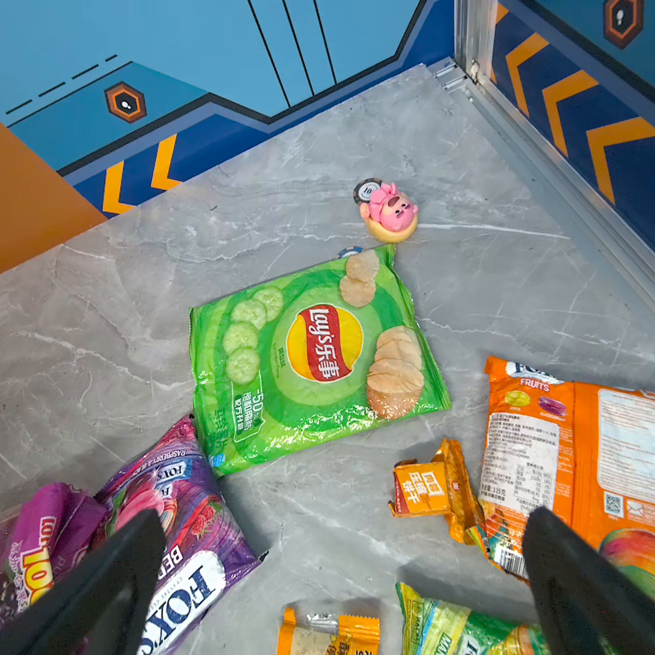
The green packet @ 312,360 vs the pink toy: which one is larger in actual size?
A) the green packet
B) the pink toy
A) the green packet
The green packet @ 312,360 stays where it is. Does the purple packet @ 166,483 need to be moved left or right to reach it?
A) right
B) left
A) right
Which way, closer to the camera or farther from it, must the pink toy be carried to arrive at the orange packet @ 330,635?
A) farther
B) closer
B) closer
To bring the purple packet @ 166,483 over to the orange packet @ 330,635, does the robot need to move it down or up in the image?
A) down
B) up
A) down
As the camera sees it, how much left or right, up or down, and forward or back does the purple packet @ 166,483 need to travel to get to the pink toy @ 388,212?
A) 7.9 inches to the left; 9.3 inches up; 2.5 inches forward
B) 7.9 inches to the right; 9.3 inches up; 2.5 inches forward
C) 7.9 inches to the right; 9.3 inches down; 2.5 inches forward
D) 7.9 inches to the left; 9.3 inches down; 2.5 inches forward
B) 7.9 inches to the right; 9.3 inches up; 2.5 inches forward
